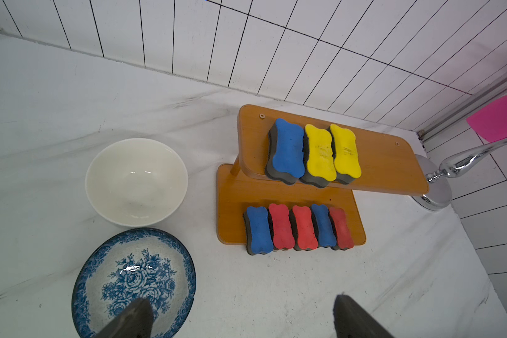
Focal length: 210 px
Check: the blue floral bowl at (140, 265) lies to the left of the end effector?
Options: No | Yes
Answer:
Yes
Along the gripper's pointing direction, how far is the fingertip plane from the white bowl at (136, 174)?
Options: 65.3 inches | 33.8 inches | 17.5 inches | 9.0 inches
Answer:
9.0 inches
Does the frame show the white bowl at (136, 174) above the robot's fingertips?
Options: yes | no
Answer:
yes
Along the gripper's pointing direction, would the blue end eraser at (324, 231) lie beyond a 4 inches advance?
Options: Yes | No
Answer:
Yes
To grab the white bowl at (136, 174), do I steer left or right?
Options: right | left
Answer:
left
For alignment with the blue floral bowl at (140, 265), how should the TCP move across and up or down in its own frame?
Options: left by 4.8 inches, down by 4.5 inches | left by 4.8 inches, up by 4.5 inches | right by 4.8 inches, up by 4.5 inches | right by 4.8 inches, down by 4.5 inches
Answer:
left by 4.8 inches, down by 4.5 inches
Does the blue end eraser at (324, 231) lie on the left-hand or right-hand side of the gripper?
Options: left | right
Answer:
right
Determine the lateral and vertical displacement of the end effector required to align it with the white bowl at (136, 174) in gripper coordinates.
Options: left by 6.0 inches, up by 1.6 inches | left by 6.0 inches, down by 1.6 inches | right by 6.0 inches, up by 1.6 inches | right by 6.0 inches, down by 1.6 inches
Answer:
left by 6.0 inches, down by 1.6 inches
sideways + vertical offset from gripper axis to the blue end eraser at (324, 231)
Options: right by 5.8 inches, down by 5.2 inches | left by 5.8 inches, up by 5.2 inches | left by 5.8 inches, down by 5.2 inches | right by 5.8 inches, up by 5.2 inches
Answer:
right by 5.8 inches, down by 5.2 inches
